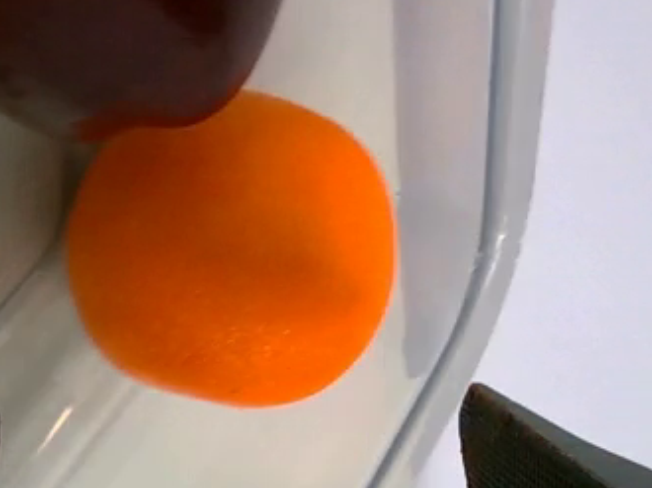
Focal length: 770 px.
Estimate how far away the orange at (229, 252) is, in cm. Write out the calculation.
Real size ~ 6.5 cm
Endpoints: (196, 396), (267, 94)
Apparent size = sqrt((267 - 196)**2 + (396 - 94)**2) = 310 px
Depth = focal length * real size / apparent size = 770 * 6.5 / 310 = 16.1 cm
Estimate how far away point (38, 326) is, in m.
0.193
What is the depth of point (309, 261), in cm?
15.4
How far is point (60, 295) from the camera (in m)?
0.196
